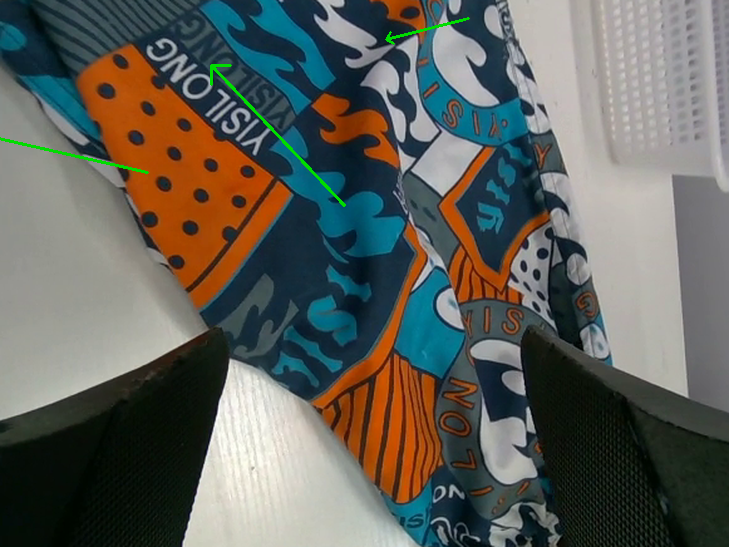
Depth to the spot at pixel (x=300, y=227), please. About 24.5cm
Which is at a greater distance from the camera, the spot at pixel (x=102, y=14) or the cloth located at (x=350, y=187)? The cloth located at (x=350, y=187)
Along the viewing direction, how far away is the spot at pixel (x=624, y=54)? About 47.5cm
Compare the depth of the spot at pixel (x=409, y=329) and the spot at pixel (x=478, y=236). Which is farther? The spot at pixel (x=478, y=236)
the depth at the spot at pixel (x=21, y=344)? About 20.9cm
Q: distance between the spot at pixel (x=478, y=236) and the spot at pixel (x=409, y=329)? About 11.6cm
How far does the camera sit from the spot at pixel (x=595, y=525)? About 9.7cm
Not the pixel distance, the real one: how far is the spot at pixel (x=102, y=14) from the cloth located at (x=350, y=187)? About 13.1cm
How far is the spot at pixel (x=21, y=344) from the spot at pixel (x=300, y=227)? About 13.0cm
